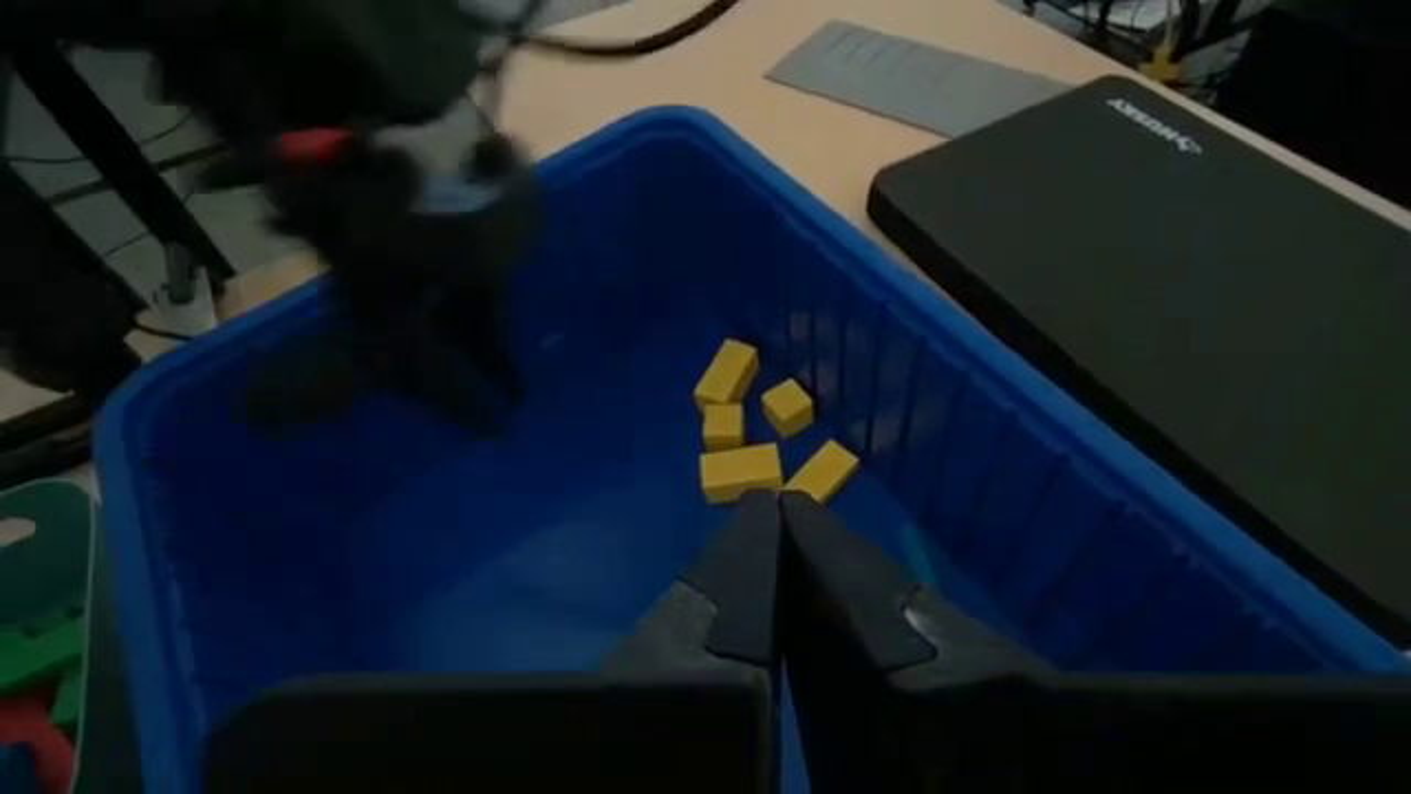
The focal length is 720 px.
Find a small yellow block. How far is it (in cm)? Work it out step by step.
Location: (737, 470)
Edges: (703, 480), (781, 467)
Span in pixels = √((781 - 703)² + (480 - 467)²) = 79 px
Actual span ≈ 6.0 cm
Depth = focal length · actual span / span in pixels = 720 · 6.0 / 79 = 54.7 cm
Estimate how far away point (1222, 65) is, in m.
2.052
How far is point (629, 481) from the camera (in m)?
0.577
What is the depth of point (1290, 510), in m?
0.476
